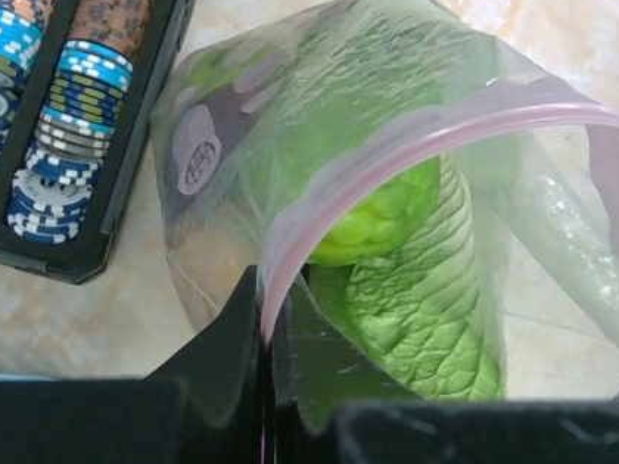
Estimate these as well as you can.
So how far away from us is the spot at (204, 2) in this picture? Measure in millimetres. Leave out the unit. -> 421
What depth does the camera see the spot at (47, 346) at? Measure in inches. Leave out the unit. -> 14.2
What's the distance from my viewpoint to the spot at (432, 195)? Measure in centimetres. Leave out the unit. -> 21.9
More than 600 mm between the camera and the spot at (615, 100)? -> no
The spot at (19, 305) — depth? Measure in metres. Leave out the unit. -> 0.362
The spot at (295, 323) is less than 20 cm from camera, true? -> yes
